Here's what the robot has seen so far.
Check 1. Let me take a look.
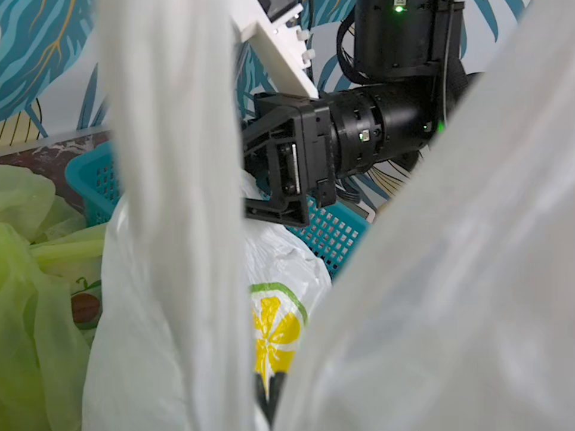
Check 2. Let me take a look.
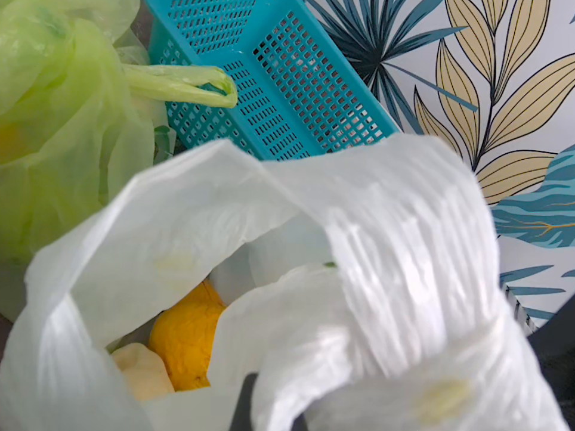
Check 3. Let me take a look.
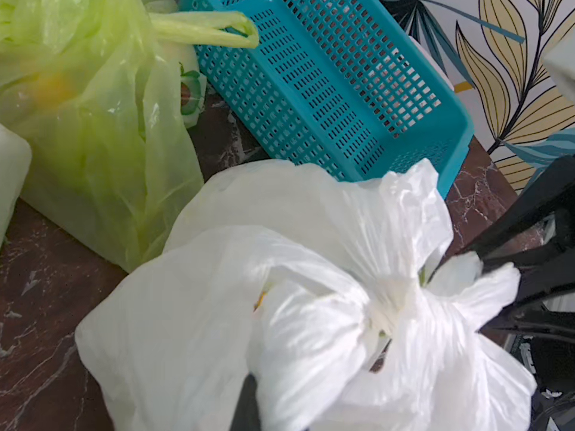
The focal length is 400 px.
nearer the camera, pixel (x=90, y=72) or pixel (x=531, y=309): pixel (x=531, y=309)
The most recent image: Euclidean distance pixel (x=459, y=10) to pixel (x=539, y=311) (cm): 67.4
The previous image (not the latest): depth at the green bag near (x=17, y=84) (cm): 20.0
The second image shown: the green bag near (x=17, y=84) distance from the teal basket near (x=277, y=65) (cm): 39.6
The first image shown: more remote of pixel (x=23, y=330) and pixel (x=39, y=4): pixel (x=39, y=4)
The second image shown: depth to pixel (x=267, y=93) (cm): 55.2
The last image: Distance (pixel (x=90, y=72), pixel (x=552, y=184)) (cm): 27.7
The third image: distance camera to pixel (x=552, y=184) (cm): 21.4
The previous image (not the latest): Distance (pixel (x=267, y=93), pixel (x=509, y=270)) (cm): 56.3
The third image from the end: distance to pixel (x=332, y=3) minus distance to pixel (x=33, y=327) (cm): 48.1
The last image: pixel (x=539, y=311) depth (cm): 19.8
